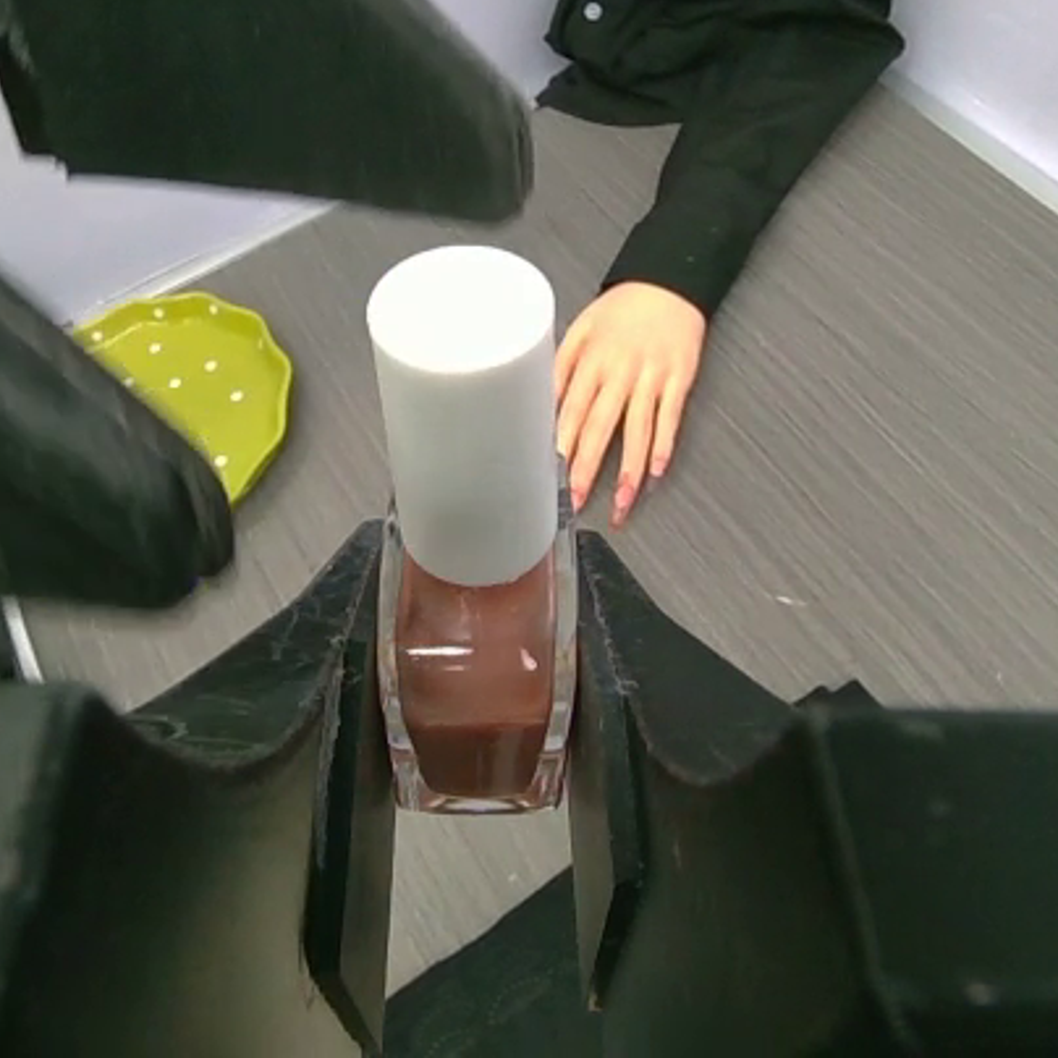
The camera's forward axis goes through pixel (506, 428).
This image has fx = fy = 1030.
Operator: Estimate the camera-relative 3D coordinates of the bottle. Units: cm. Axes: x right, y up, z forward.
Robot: [-0.3, -1.3, 10.0]
